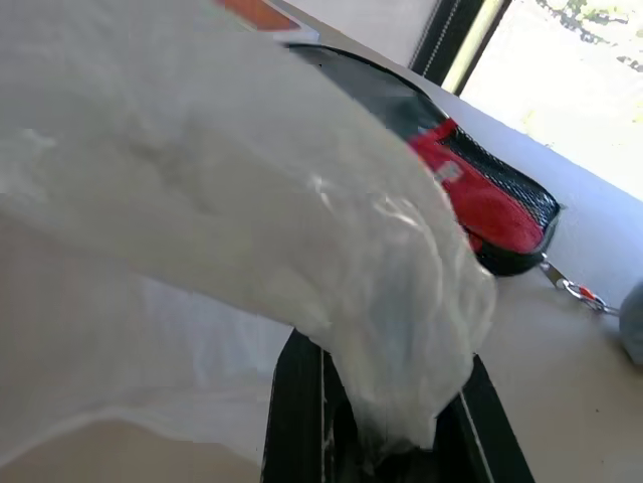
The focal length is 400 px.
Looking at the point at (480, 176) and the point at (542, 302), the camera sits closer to the point at (542, 302).
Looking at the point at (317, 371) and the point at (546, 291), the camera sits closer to the point at (317, 371).
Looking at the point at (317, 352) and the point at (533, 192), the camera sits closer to the point at (317, 352).
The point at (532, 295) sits 0.248 meters from the camera.
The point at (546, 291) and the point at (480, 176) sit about 0.093 meters from each other.
